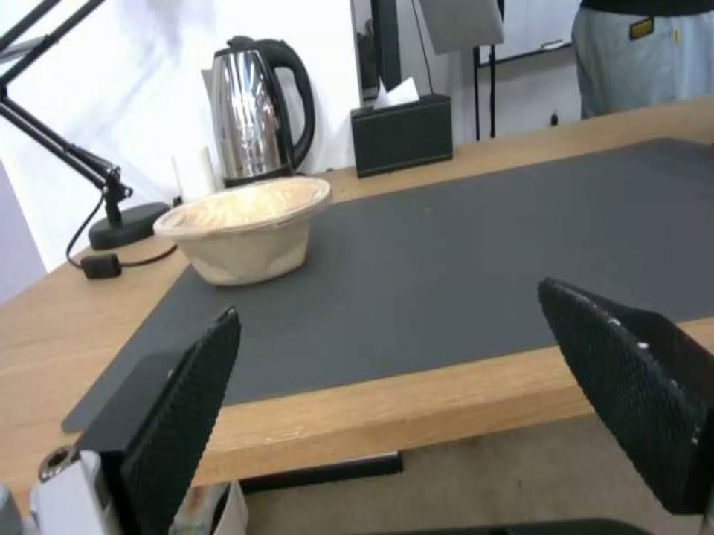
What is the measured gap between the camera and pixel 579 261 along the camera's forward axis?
0.33 metres

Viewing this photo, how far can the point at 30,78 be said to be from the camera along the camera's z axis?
30.28 inches

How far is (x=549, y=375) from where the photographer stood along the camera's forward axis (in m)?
0.23

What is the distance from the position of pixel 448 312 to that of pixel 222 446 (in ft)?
0.61

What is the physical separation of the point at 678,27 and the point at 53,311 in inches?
52.93

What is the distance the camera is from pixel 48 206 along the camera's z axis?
0.84m

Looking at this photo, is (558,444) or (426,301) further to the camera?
(558,444)

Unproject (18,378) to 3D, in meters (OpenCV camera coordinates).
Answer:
(-0.320, 0.073, 0.339)

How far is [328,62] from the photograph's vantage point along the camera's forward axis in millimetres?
779

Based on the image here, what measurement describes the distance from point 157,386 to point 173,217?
40.7 centimetres

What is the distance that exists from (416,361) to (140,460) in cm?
20.8

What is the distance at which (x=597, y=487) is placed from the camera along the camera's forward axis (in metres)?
1.07

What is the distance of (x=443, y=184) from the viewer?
1.978ft

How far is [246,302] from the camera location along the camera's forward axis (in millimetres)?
379

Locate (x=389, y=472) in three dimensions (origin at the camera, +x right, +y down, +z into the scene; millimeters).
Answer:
(103, 489, 1200)

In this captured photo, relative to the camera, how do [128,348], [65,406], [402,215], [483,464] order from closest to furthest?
[65,406], [128,348], [402,215], [483,464]

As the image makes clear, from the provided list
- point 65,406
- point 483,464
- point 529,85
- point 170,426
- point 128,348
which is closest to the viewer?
point 170,426

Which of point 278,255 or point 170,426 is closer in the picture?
point 170,426

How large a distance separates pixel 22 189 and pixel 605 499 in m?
1.62

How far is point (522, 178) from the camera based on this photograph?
21.75 inches

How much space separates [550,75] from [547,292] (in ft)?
10.27

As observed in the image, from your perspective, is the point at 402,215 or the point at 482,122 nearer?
the point at 402,215

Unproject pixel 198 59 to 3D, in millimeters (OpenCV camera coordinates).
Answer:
(-343, -346, 771)
